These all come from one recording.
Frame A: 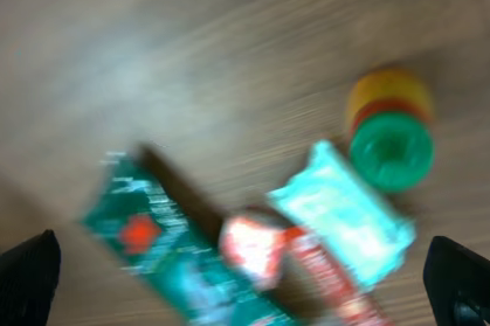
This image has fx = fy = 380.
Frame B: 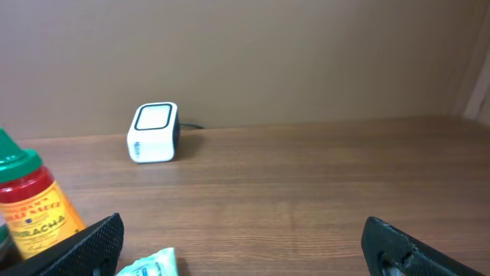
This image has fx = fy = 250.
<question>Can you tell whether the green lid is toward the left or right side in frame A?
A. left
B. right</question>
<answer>B</answer>
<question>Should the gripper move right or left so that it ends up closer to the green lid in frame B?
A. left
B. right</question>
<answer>A</answer>
